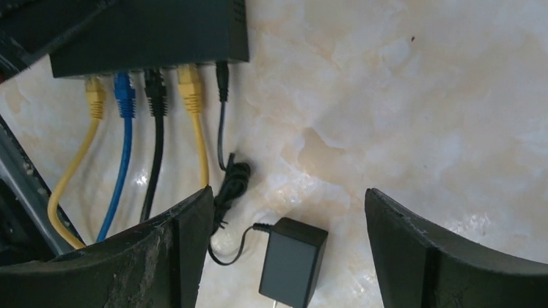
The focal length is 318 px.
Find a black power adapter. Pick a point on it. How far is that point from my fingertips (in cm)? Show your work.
Where the fingertips would meet: pixel (288, 193), depth ≈ 14.9 cm
Black power adapter: pixel (292, 263), depth ≈ 20.0 cm
Ahead = object depth − fingertip depth = 20.0 − 14.9 = 5.1 cm
Right of the fingertips ≈ 0.1 cm
Down from the fingertips ≈ 5.1 cm
Distance = √(ahead² + right² + down²) = √(5.1² + 0.1² + 5.1²) = 7.2 cm
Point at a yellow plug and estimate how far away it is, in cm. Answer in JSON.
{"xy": [96, 93], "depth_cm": 24.4}
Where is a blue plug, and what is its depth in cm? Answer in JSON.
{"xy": [123, 90], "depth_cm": 23.4}
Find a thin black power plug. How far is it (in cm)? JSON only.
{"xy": [223, 77], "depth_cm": 21.0}
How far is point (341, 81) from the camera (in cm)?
19.6
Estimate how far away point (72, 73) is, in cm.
23.3
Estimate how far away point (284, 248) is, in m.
0.20
